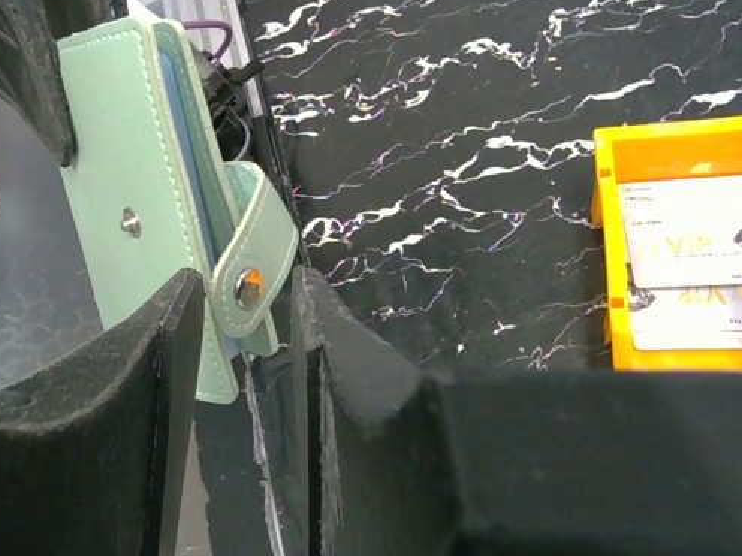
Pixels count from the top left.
Panning which way, left or right, would carry the wallet out of view before it ever reaches the centre? -> right
If a scanner bar swept this photo starting at its right side, which would it pass over sooner, the VIP credit card at <706, 248> or the wallet? -> the VIP credit card
If the two objects were slid sideways until they lined up along the camera's line of sight, which would be blocked from view, the wallet or the VIP credit card at <706, 248>? -> the VIP credit card
If the camera image were mistakenly flipped horizontally, would the VIP credit card at <706, 248> appear to the left or right of the gripper? -> left
